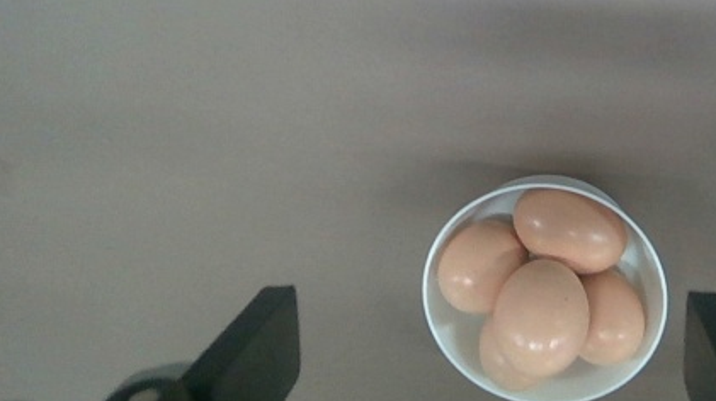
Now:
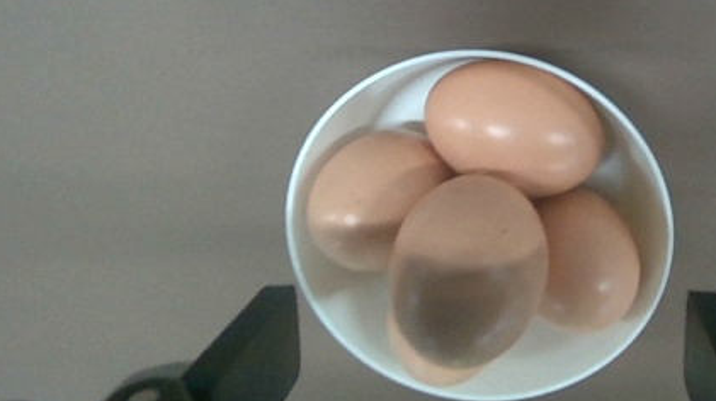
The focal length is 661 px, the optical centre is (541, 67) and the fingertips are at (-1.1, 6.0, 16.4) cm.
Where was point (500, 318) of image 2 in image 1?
[561, 351]
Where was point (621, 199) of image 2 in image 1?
[634, 278]
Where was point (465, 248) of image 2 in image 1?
[541, 309]
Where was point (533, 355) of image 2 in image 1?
[573, 378]
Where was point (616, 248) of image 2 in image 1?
[630, 312]
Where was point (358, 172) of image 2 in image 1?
[472, 251]
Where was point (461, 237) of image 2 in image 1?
[539, 301]
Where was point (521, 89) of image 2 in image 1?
[574, 205]
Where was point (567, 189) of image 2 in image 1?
[601, 270]
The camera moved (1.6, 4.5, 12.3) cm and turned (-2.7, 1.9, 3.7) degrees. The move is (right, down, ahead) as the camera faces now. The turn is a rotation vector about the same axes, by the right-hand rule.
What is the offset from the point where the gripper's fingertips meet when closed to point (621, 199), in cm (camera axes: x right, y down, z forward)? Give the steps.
In image 1: (634, 278)
Lens distortion: small
Corrected for the turn = (634, 278) rotated by (2.7, -1.9, -3.7) degrees = (623, 238)
Shift in y = 238 - 199 = 39 px
Pixels from centre = 238 - 67 = 171 px
Depth = (focal length · move down - pixels from centre · move ahead) / shift = (661 · 4.5 - 171 · 12.3) / 39 = (2974.5 - 2103.3) / 39 = 871.2 / 39 = 22.3 cm
Right of the camera = (x - centre x) · depth / focal length = (621 - 541) · 22.3 / 661 = 2.7 cm
Down from the camera = (y - centre y) · depth / focal length = (199 - 67) · 22.3 / 661 = 4.5 cm
From the fingertips = (right, down, depth) - fingertips = (2.7, 4.5, 22.3) - (-1.1, 6.0, 16.4) = (3.8, -1.5, 5.9) cm
If I closed now, would that point be between the fingertips? no
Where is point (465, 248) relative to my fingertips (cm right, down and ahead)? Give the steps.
In image 1: (541, 309)
Lens distortion: small
Corrected for the turn = (541, 309) rotated by (2.7, -1.9, -3.7) degrees = (534, 275)
Shift in x = 534 - 465 = 69 px
Pixels from centre = 534 - 541 = -7 px
Depth = (focal length · move right - pixels from centre · move ahead) / shift = (661 · 1.6 - (-7) · 12.3) / 69 = (1057.6 - (-86.1)) / 69 = 1143.7 / 69 = 16.6 cm
Right of the camera = (x - centre x) · depth / focal length = (465 - 541) · 16.6 / 661 = -1.9 cm
Down from the camera = (y - centre y) · depth / focal length = (248 - 67) · 16.6 / 661 = 4.5 cm
From the fingertips = (right, down, depth) - fingertips = (-1.9, 4.5, 16.6) - (-1.1, 6.0, 16.4) = (-0.8, -1.5, 0.2) cm
If I closed now, would that point be between the fingertips? maybe
